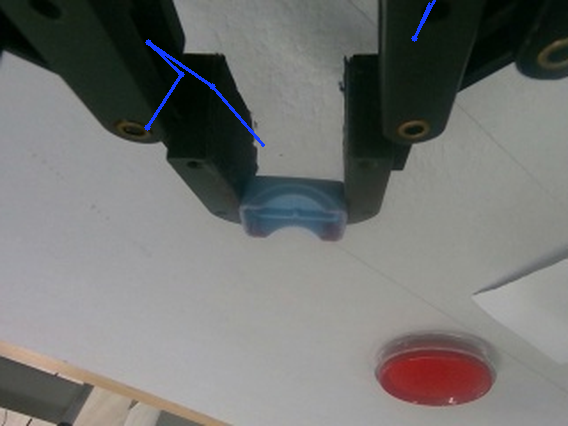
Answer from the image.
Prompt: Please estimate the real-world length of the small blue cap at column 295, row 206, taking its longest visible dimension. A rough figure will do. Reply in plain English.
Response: Probably 22 mm.

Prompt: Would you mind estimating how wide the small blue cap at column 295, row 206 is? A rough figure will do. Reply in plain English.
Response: Probably around 10 mm.

